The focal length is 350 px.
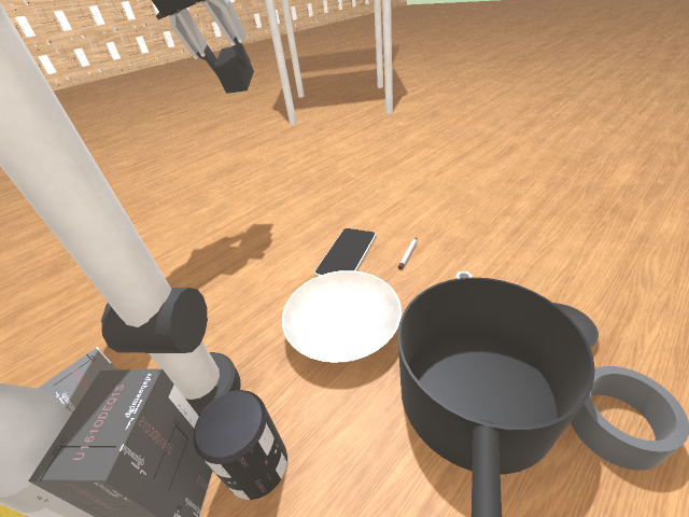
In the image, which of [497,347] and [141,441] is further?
[497,347]

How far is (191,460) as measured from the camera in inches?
14.85

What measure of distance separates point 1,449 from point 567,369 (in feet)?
1.768

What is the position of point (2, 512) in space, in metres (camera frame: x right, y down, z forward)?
(-0.368, 0.273, 0.377)

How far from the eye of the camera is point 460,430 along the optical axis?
0.344 meters

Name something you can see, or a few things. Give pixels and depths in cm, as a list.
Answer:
- block (233,71): 59.2 cm
- box (128,450): 28.8 cm
- bowl (341,317): 58.2 cm

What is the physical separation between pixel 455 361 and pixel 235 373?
311mm

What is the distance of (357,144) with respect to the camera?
1.150 meters

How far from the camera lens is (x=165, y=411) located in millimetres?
338

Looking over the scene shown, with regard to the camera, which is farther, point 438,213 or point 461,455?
point 438,213

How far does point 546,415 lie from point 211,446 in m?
0.384

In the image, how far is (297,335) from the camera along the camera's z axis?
54.0cm

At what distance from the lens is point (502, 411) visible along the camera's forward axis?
43.5 centimetres

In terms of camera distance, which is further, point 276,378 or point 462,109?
point 462,109

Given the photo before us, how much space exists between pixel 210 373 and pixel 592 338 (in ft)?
1.722

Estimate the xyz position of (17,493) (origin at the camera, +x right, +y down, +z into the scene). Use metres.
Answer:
(-0.265, 0.191, 0.284)

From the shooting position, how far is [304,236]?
78.0 centimetres

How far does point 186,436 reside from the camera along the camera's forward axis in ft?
1.219
